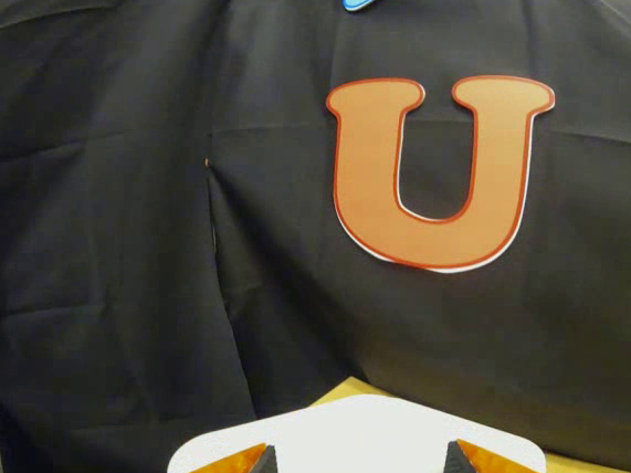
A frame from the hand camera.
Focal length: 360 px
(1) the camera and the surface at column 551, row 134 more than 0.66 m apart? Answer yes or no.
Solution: no
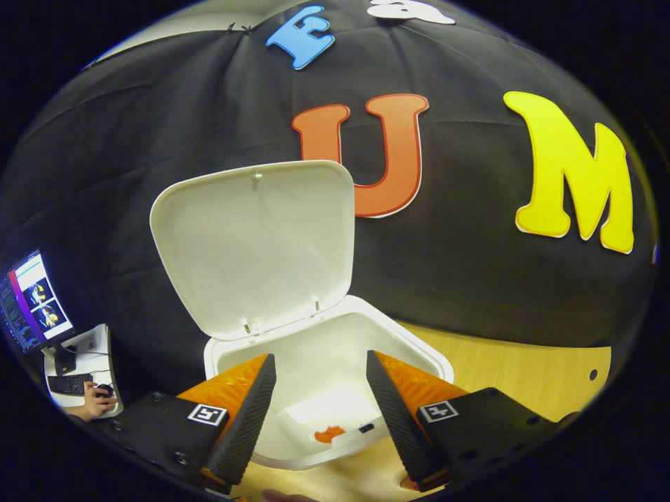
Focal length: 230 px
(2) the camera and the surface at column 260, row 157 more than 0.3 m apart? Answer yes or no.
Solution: yes
